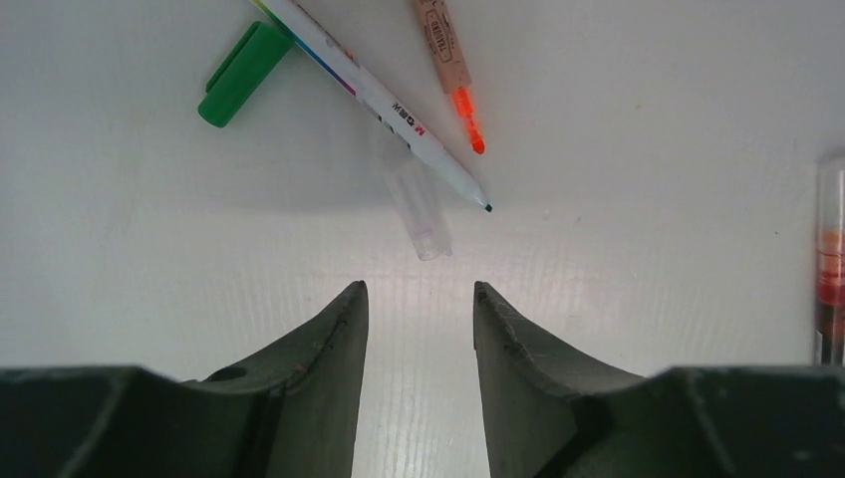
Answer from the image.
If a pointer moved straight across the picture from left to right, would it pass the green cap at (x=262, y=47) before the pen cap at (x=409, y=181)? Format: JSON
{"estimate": "yes"}
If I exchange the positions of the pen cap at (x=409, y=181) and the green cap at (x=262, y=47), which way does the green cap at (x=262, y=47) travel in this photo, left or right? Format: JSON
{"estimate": "right"}
